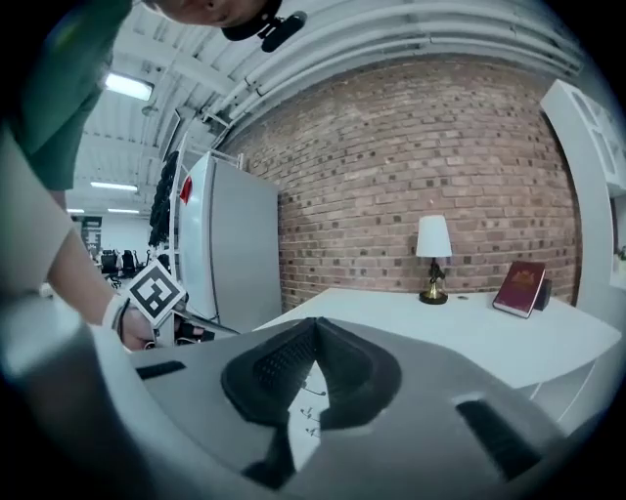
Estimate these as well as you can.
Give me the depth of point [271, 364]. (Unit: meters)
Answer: ~0.061 meters
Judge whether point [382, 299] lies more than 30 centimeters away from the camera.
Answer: Yes
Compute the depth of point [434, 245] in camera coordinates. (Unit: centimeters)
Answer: ~50.0 centimeters
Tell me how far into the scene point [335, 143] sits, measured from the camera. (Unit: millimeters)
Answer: ~885 millimeters
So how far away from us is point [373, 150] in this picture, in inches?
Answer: ~30.1 inches
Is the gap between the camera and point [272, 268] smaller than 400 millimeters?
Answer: No
